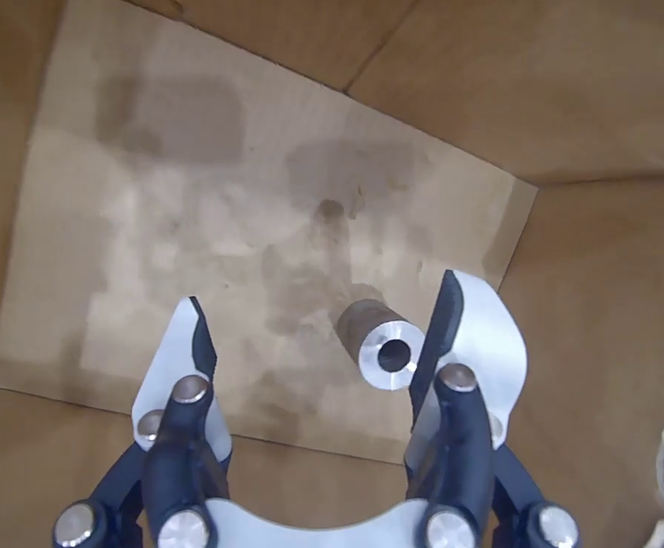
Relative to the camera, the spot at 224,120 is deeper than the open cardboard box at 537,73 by seven centimetres.
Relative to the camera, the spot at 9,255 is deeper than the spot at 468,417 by twelve centimetres.
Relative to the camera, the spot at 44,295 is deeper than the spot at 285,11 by six centimetres.
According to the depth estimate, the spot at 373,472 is twenty-five centimetres from the camera.
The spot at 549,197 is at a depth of twenty-three centimetres.
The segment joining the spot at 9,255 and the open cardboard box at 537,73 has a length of twenty-seven centimetres.
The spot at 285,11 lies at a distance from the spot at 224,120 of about seven centimetres.
